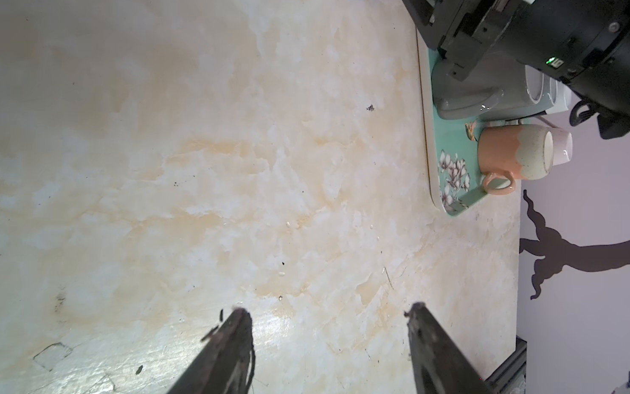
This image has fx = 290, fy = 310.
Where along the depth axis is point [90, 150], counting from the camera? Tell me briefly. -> 16.7 cm, roughly.
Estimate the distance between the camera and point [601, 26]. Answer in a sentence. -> It's about 14.5 cm away.
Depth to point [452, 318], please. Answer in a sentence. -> It's about 47.3 cm away.
